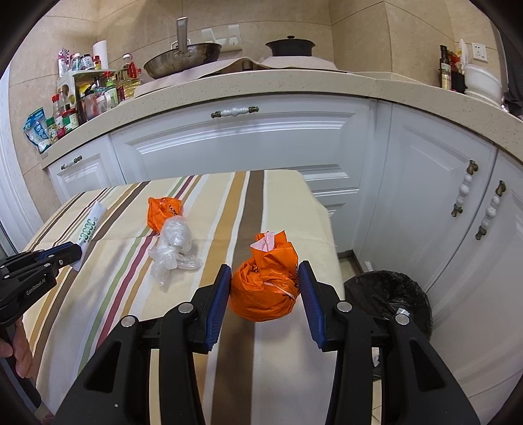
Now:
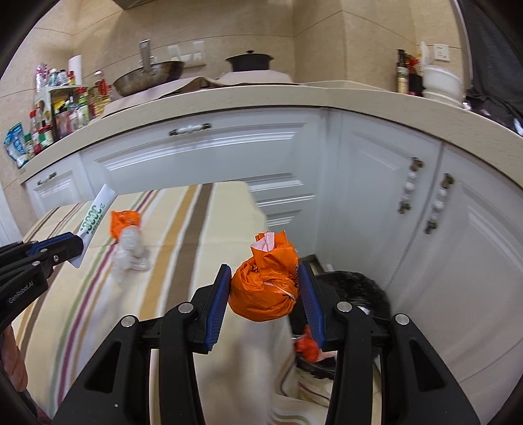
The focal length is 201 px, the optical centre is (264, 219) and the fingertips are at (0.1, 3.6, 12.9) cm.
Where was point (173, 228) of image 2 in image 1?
[223, 219]
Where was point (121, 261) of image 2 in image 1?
[165, 259]
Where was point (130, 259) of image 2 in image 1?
[176, 256]
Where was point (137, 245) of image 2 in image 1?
[185, 240]
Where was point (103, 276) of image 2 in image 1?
[139, 274]
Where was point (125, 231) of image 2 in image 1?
[168, 223]
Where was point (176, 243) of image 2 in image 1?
[230, 237]
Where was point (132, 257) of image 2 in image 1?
[178, 254]
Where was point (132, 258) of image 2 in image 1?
[178, 256]
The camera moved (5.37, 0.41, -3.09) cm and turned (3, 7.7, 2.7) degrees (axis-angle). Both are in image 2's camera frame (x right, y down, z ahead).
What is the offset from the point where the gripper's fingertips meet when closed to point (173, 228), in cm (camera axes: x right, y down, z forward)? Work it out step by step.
Match in image 1: (223, 219)
Lens distortion: too large to triangulate
Estimated depth ≈ 30.5 cm
Right of the camera ≈ -14.9 cm
Down from the camera ≈ 1.4 cm
Offset = (right, down, depth) - fingertips = (-14.9, 1.4, 30.5) - (0.1, 3.6, 12.9) = (-15.0, -2.2, 17.6) cm
Would closing now pinch that exact spot? no
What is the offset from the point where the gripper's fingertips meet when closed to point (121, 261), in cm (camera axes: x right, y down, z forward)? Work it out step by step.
Match in image 1: (165, 259)
Lens distortion: too large to triangulate
Estimated depth ≈ 20.3 cm
Right of the camera ≈ -18.0 cm
Down from the camera ≈ 5.3 cm
Offset = (right, down, depth) - fingertips = (-18.0, 5.3, 20.3) - (0.1, 3.6, 12.9) = (-18.1, 1.7, 7.4) cm
Would closing now pinch that exact spot? no
